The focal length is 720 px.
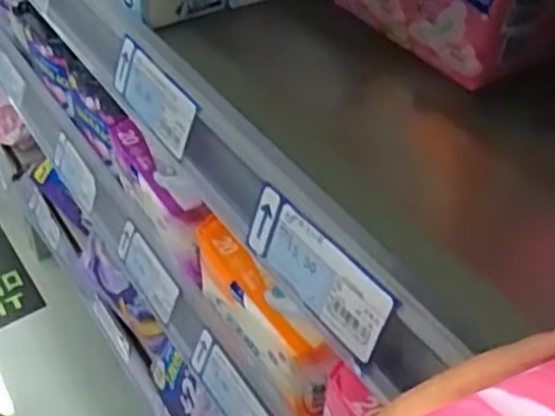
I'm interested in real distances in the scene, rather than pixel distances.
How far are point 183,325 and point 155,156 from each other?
13.4 centimetres

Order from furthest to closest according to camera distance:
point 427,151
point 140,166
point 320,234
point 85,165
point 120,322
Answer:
1. point 120,322
2. point 85,165
3. point 140,166
4. point 427,151
5. point 320,234

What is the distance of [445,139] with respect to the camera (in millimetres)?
425

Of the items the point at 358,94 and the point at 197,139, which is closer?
the point at 197,139

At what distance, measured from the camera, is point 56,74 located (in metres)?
0.68

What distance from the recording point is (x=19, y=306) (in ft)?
3.43

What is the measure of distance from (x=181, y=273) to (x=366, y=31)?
228 mm

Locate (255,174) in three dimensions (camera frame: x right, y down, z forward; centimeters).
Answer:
(-1.1, -1.7, 36.5)

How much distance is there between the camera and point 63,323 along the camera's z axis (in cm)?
104.5

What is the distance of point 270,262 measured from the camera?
36.6cm

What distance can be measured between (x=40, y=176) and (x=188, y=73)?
577mm

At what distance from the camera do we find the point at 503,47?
42.8 cm

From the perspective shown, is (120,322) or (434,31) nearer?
(434,31)

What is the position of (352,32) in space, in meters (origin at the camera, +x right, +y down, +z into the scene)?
(0.053, -0.124, 0.502)

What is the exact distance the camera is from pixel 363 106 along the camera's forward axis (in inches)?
17.60

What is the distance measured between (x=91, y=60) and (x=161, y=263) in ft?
0.56

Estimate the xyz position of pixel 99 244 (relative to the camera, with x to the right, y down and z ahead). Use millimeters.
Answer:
(-201, 41, 802)

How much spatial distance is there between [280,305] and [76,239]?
0.52 meters

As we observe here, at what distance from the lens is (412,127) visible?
43.3 centimetres

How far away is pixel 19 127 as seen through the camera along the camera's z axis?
98.8 centimetres

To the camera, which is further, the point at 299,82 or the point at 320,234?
the point at 299,82

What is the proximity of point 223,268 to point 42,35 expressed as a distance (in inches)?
13.82

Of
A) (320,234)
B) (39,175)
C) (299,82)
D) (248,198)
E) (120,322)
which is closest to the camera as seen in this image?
(320,234)
